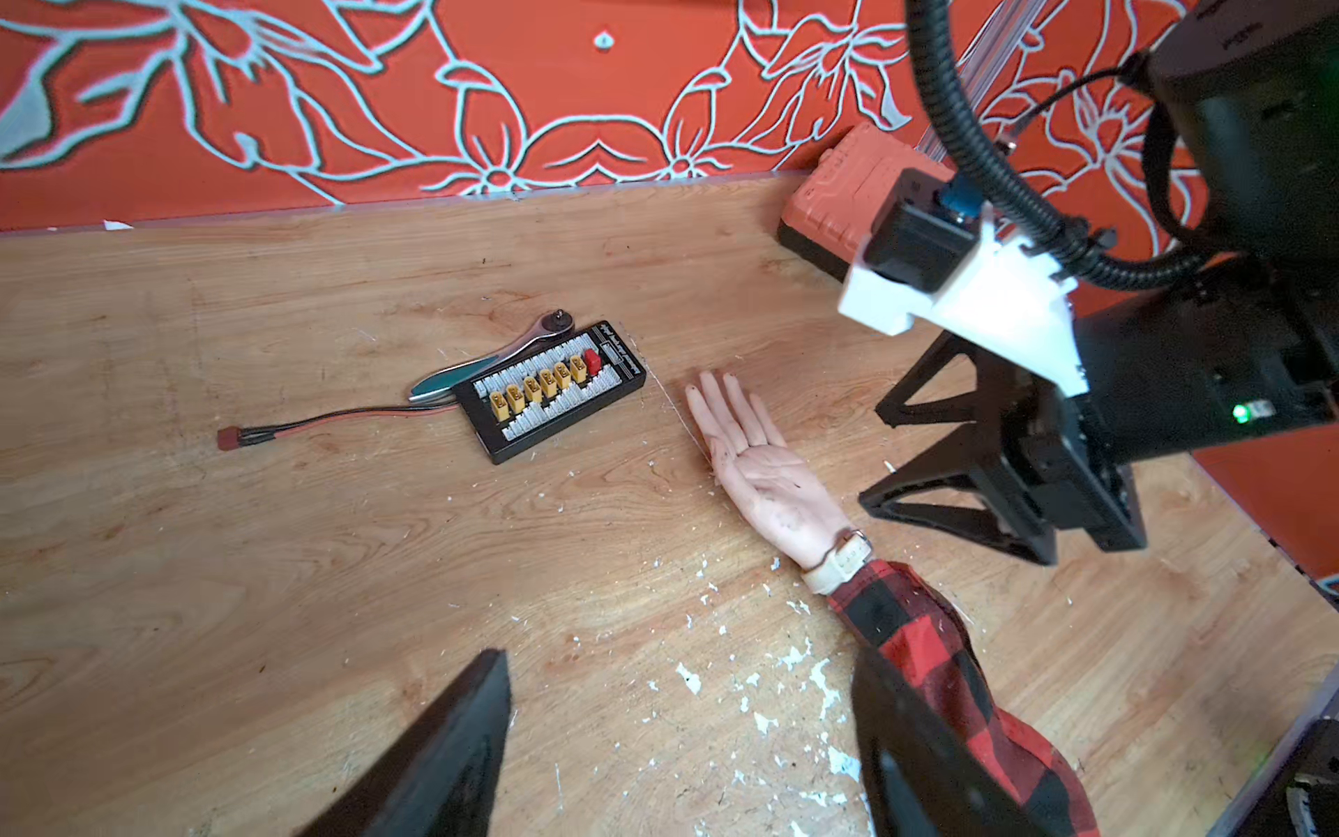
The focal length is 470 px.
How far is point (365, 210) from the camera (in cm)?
46.6
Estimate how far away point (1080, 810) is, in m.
0.272
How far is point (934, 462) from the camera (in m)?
0.215
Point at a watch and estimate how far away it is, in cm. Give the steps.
Pixel: (844, 559)
Edge pixels: (813, 591), (864, 535)
Span in the image = sqrt((864 - 813)**2 + (591 - 535)**2) = 76 px
Real span ~ 5.3 cm
Depth = focal length * real span / span in the image = 470 * 5.3 / 76 = 32.8 cm
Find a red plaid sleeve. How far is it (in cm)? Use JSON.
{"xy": [886, 602], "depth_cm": 31.4}
